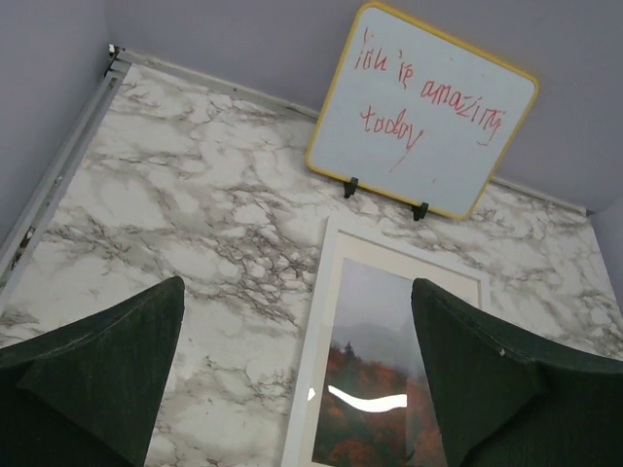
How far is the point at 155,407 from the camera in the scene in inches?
4.78

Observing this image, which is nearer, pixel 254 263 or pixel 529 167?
pixel 254 263

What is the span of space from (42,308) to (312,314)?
1.168ft

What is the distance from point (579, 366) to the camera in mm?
63

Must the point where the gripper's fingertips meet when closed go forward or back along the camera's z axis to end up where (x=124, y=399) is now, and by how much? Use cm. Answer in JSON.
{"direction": "back", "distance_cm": 4.8}

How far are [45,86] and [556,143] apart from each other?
0.934 m

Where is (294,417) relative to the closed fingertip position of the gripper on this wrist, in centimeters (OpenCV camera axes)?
(-2.1, 22.2, 36.0)

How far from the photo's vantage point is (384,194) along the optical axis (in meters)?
0.722

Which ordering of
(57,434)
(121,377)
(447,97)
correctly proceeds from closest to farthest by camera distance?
1. (57,434)
2. (121,377)
3. (447,97)

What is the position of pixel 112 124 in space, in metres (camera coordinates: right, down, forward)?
(-0.329, -0.186, 0.615)

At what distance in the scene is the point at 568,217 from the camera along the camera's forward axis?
3.072ft

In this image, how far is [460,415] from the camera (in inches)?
3.95

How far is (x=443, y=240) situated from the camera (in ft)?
2.465

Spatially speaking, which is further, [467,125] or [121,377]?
[467,125]

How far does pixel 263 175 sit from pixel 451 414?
0.600m

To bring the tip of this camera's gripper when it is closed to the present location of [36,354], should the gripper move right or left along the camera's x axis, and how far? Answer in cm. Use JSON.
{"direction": "left", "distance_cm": 4.9}

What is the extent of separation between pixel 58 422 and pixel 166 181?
1.877ft

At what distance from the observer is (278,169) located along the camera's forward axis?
690 millimetres

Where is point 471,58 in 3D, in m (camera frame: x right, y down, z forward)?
(0.262, -0.299, 0.631)

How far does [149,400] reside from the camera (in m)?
0.117

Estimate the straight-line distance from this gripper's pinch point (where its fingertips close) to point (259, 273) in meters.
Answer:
0.445

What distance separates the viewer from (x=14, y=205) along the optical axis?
0.503 meters

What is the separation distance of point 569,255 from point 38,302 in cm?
101.4

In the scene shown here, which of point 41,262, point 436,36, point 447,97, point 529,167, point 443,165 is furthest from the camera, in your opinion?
point 529,167

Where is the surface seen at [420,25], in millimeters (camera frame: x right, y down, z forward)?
(168, -339, 603)

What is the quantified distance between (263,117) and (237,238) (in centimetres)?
27.1

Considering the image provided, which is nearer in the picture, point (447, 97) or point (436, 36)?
point (436, 36)
